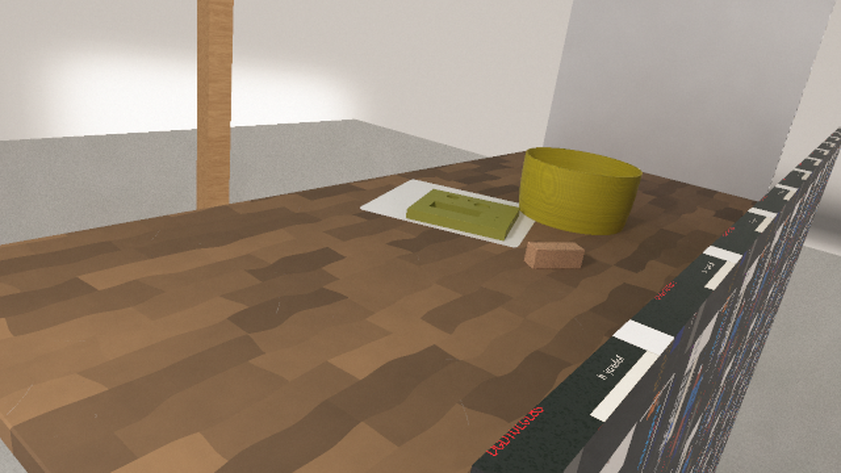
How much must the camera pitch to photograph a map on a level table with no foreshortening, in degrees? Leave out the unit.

70

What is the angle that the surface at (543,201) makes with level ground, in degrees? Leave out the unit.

85

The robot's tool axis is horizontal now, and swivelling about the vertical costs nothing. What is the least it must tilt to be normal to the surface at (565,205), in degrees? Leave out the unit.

4

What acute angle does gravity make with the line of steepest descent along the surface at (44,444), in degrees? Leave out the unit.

90

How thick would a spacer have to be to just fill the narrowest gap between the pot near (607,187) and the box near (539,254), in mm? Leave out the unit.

162

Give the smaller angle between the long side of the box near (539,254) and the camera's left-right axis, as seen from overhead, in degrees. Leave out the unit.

18

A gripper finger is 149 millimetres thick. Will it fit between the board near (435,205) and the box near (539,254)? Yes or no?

no

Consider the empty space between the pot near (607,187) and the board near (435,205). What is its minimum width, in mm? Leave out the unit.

17

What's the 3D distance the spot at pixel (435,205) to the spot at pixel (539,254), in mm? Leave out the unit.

292

